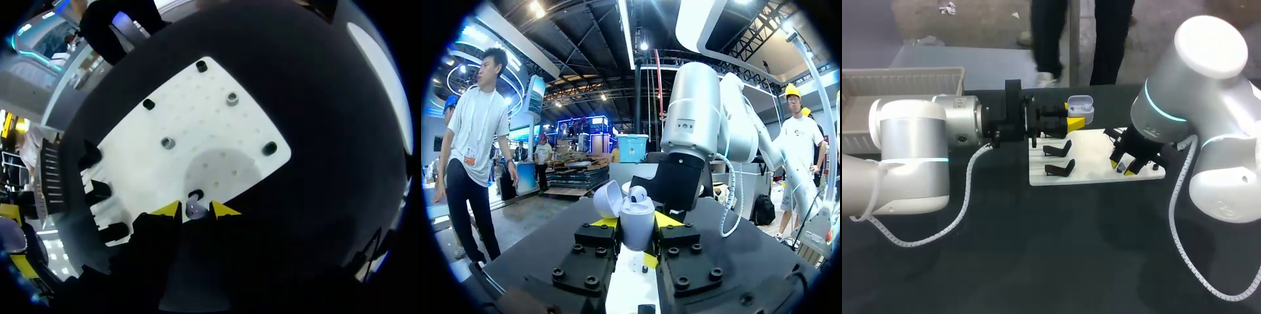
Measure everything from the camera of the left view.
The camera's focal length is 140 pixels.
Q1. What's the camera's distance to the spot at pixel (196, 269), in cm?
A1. 11.9 centimeters.

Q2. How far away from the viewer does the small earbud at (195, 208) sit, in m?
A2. The depth is 0.096 meters.

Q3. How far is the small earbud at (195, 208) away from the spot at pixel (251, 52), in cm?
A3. ~19.6 centimeters

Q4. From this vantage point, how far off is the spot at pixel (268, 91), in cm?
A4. Looks like 13.0 centimeters.

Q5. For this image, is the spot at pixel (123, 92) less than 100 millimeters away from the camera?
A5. no

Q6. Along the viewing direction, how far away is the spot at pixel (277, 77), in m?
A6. Depth: 0.128 meters.

